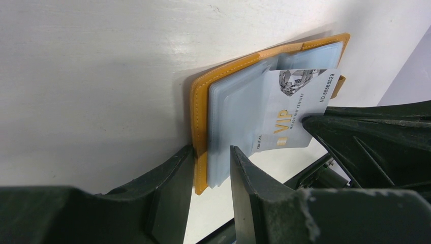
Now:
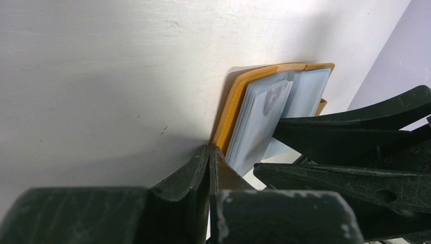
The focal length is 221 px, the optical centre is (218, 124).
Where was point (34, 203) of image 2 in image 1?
on the gripper
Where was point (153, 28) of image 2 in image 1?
[200, 10]
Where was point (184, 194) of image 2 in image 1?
on the gripper
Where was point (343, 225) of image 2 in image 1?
on the gripper
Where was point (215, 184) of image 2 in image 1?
on the gripper
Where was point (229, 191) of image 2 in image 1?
on the gripper
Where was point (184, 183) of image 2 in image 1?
on the gripper
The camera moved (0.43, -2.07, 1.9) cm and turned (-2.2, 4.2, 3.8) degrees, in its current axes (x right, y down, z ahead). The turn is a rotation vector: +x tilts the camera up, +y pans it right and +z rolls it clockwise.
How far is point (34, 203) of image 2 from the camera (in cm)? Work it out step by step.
Match in image 1: it moves with the camera, so can't triangulate
Estimated depth ≈ 3.2 cm
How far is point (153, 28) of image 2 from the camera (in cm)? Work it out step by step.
Match in image 1: (200, 10)
Lens distortion: small
With the camera's turn undone = (200, 10) rotated by (2.2, -4.2, -3.8) degrees = (175, 0)
Shift in y = 0 - 28 = -28 px
Pixels from centre = 0 - 124 = -124 px
Depth = (focal length × move down - pixels from centre × move ahead) / shift = (221 × (-2.07) - (-124) × 1.9) / (-28) = (-457.47 - (-235.6)) / (-28) = -221.87 / (-28) = 7.9 cm
